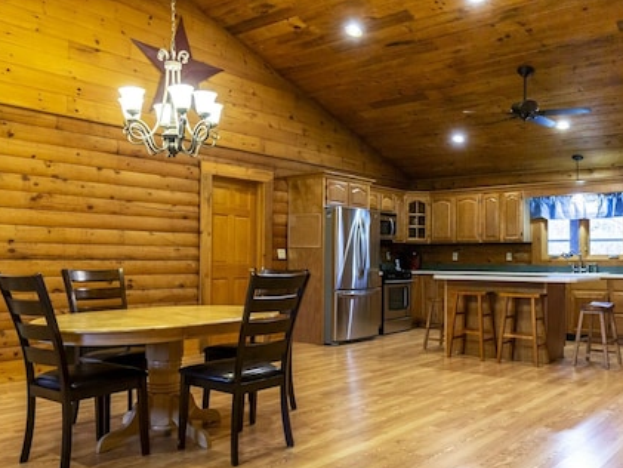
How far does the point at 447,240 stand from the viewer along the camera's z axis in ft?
30.5

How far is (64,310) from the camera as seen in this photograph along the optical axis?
18.8ft

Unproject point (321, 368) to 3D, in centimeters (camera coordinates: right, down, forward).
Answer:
(11, 127, 589)

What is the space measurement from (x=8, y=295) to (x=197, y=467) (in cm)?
130

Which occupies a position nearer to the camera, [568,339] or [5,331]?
[5,331]

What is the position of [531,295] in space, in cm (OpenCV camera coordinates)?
(213, 59, 579)

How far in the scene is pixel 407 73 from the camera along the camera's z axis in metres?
7.06

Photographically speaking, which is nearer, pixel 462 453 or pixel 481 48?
pixel 462 453

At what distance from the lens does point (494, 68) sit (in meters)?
6.52

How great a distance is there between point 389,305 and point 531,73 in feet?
12.1

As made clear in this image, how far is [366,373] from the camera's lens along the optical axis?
561 centimetres

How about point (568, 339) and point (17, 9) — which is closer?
point (17, 9)

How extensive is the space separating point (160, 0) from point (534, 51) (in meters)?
3.91

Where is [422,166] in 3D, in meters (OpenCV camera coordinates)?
(1.76, -1.06, 9.53)

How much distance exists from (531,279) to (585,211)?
283 cm

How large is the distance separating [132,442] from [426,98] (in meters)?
5.41

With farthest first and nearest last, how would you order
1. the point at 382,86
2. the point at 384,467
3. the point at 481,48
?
the point at 382,86 > the point at 481,48 > the point at 384,467

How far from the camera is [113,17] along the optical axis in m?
6.02

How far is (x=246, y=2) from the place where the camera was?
642 cm

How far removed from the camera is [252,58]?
7.35 m

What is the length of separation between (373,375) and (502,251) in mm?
4327

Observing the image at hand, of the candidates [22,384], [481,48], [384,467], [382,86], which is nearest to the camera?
[384,467]

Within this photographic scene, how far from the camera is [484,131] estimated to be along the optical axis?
7.92 metres
